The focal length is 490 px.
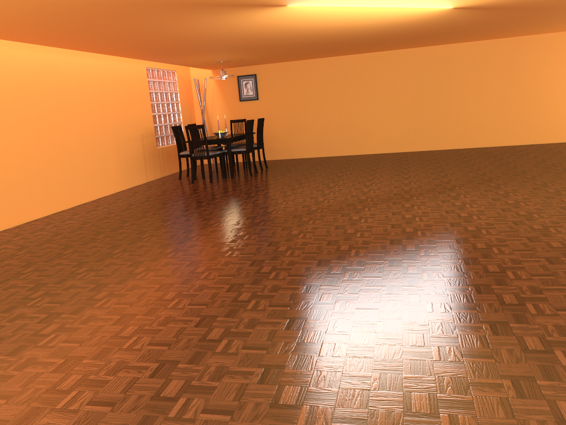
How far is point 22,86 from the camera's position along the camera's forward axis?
5.05 metres

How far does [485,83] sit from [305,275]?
6629 mm

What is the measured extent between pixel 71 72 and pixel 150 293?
13.7 ft

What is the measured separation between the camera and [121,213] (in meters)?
5.11

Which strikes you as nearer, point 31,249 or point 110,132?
point 31,249

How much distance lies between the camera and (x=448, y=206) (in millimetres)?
4137

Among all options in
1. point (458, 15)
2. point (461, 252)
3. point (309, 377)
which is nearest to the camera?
point (309, 377)

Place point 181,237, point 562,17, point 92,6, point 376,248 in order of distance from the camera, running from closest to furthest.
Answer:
point 376,248 → point 92,6 → point 181,237 → point 562,17

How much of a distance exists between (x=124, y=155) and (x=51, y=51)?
5.70 feet

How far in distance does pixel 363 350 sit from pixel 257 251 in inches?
60.1

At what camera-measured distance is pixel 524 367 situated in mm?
1670

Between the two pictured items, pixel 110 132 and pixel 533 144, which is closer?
pixel 110 132

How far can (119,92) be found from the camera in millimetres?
6791

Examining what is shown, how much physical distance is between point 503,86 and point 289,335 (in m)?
7.37

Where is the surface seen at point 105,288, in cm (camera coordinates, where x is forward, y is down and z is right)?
(283, 44, -102)

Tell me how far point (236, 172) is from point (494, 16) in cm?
411

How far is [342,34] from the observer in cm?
575

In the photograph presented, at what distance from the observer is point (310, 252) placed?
10.4 feet

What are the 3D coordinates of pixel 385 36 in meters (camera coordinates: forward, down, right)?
(6.29, -2.26, 1.32)

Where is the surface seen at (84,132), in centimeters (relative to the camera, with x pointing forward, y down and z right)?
(603, -98, -244)

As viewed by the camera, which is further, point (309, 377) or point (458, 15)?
point (458, 15)

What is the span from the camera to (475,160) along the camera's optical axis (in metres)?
6.78

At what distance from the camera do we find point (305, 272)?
9.21ft
